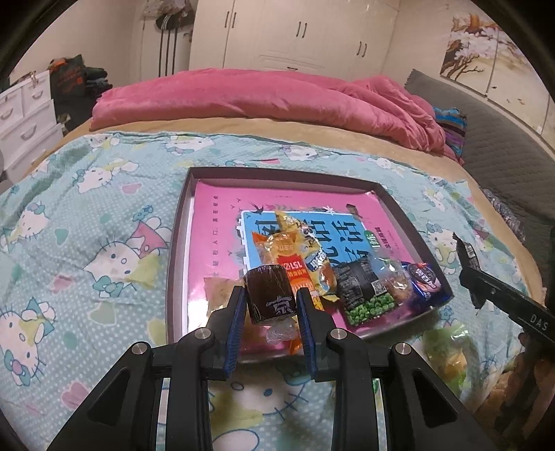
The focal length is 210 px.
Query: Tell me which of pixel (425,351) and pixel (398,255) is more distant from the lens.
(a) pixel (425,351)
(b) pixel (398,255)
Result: b
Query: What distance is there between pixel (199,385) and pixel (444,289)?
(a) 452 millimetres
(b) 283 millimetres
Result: b
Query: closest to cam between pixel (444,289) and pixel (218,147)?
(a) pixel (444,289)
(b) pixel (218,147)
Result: a
